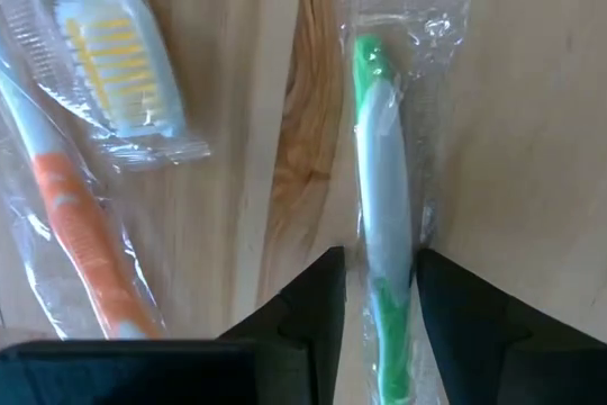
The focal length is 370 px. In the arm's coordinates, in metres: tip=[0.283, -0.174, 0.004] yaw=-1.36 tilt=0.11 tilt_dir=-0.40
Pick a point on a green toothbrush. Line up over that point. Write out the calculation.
Green toothbrush: at (383, 235)
Going straight down, the gripper lands at: (381, 268)
Offset right in the image ≈ -0.001 m
Offset up in the image ≈ 0.015 m
Image right, in the arm's axes = (cos(yaw), sin(yaw)) = (cos(-1.36), sin(-1.36)) = (0.209, -0.978)
Image up, in the arm's axes = (-sin(yaw), cos(yaw)) = (0.978, 0.209)
Move = offset right × image right + offset up × image up = -0.001 × (0.209, -0.978) + 0.015 × (0.978, 0.209) = (0.014, 0.004) m
Goal = tip + move = (0.283, -0.174) + (0.014, 0.004) = (0.297, -0.170) m
Length of the move = √(0.014² + 0.004²) = 0.015 m
Lined up before the move (within 0.02 m)? 0.015 < 0.02, so yes
